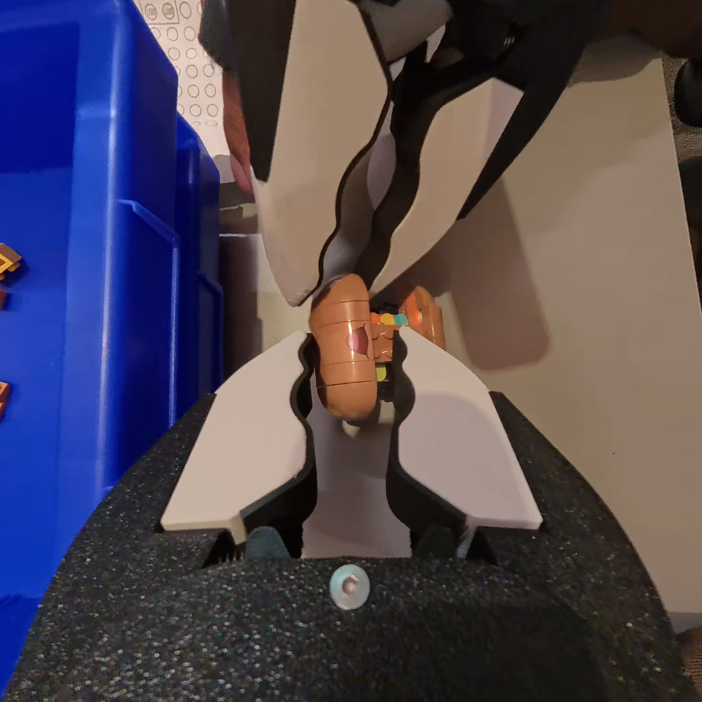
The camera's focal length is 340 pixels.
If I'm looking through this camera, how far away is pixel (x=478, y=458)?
About 7.3 cm from the camera.
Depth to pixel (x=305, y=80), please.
The camera is 8.0 cm from pixel (x=305, y=80).
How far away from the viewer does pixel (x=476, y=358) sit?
Somewhere near 19.1 cm.
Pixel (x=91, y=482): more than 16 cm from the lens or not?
nope
